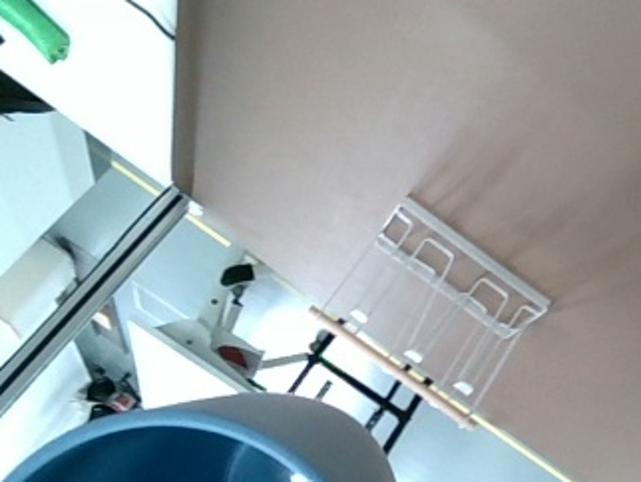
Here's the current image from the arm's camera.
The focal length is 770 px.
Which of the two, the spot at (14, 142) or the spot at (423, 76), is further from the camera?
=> The spot at (14, 142)
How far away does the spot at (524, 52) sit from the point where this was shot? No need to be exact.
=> About 66 centimetres
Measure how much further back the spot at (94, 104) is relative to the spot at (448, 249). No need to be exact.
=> About 33 centimetres
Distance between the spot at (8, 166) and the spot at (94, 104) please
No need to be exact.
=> About 171 centimetres
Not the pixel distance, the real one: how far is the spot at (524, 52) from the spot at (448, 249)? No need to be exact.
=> About 35 centimetres
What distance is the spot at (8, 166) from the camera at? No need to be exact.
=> About 284 centimetres
